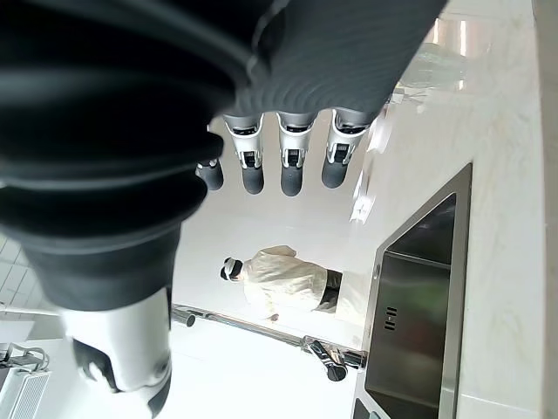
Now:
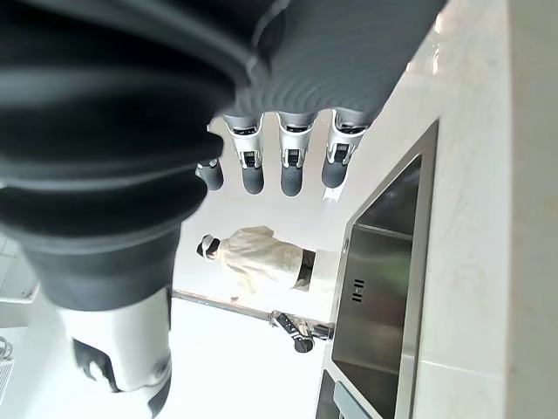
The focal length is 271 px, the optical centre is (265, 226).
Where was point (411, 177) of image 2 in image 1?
[446, 212]
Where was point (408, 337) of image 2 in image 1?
[448, 371]
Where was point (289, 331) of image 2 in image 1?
[321, 357]
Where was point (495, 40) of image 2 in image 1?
[525, 100]
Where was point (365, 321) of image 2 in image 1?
[399, 350]
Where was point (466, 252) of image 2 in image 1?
[503, 297]
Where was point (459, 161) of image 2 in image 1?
[494, 207]
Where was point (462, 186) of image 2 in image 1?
[498, 232]
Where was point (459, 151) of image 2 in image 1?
[494, 198]
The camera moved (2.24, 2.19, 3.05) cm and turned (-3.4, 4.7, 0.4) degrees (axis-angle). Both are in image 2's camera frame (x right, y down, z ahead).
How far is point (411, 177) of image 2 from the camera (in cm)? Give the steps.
Match in image 1: (446, 212)
Lens distortion: small
Without the rotation = (446, 212) rotated by (3.4, -4.7, -0.4) degrees = (416, 196)
Parallax in y = 196 − 177 = 19 px
Pixels from centre = 196 − 226 = -30 px
Depth = (focal length × move down − pixels from centre × move ahead) / parallax = (271 × 2.19 − (-30) × 3.05) / 19 = (593.49 − (-91.5)) / 19 = 684.99 / 19 = 36.1 cm
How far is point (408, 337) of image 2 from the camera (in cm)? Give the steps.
Match in image 1: (448, 371)
Lens distortion: small
Without the rotation = (448, 371) rotated by (3.4, -4.7, -0.4) degrees = (414, 343)
Parallax in x = 414 − 408 = 6 px, too small to triangulate
Depth ≈ 26.0 cm
